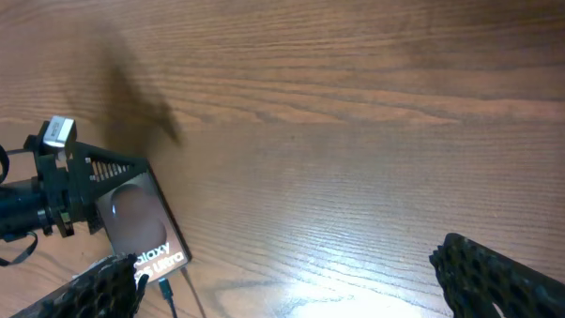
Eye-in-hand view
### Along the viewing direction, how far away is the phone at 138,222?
Its depth is about 40 cm.

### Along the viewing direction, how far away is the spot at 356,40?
Its depth is about 32 cm.

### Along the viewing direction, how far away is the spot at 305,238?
Its depth is about 33 cm.

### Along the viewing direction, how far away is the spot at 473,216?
Its depth is about 27 cm.

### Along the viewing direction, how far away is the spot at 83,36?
Its depth is about 49 cm.

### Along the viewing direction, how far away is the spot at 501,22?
Its depth is about 27 cm.

